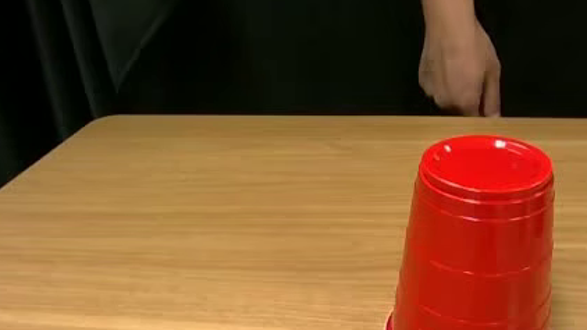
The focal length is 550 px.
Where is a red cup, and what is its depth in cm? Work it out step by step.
Position in the image: (466, 329)
Endpoints: (401, 267), (550, 267)
Size in pixels = 550 - 401 = 149 px
Actual size: about 7.1 cm
Depth = focal length * actual size / size in pixels = 550 * 7.1 / 149 = 26.2 cm
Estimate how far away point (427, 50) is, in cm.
60.1
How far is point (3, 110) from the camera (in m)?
0.649
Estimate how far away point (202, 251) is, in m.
0.406
